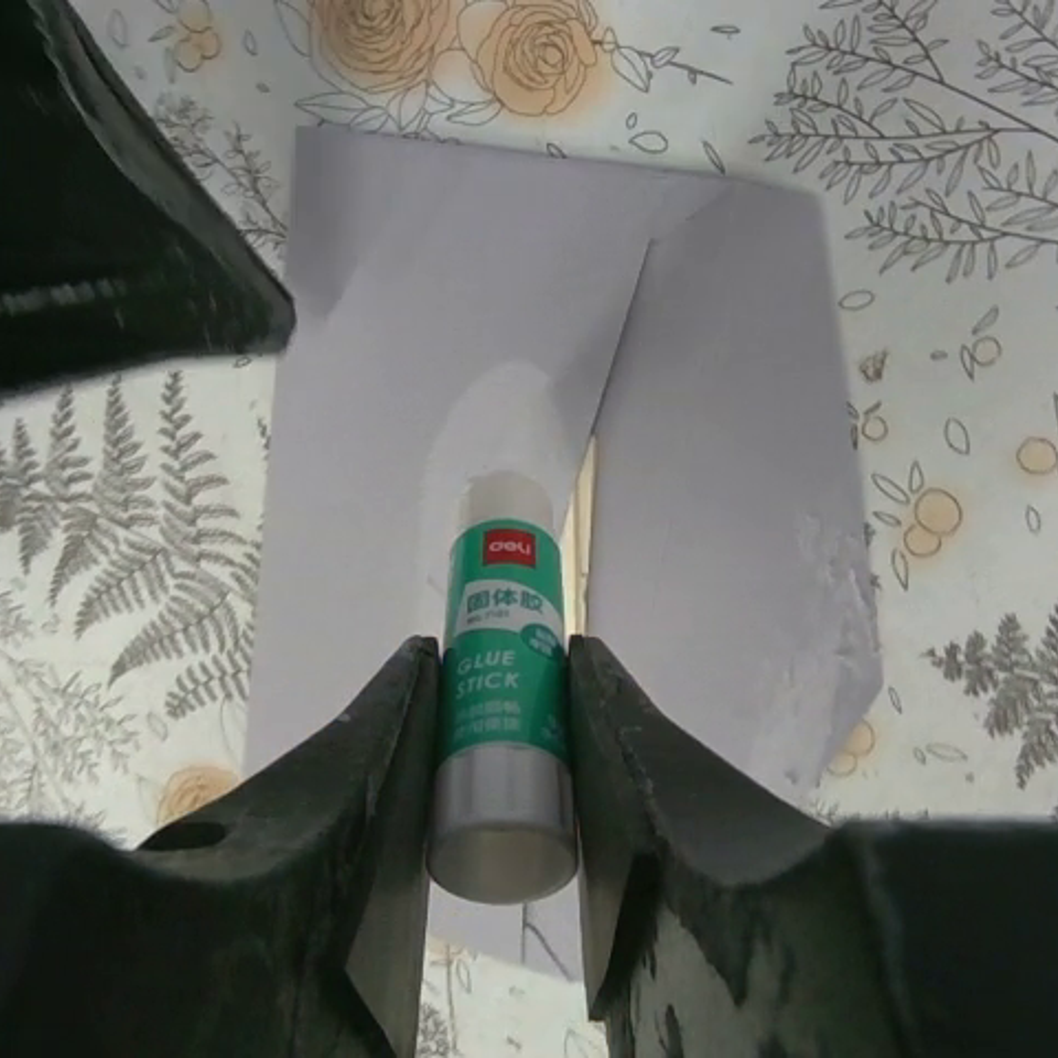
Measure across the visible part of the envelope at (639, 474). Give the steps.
Physical size ≈ 15.3 cm
Edge pixels: (272, 448), (861, 491)
Size in the image = √((861 − 272)² + (491 − 448)²) = 591 px
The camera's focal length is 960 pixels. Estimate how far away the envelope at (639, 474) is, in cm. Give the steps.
Depth = focal length × physical size / size in the image = 960 × 15.3 / 591 = 24.9 cm
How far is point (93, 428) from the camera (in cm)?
27.7
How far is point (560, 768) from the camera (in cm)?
12.7
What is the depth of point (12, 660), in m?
0.306
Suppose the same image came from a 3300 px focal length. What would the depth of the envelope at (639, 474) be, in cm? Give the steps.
Depth = focal length × physical size / size in the image = 3300 × 15.3 / 591 = 85.4 cm
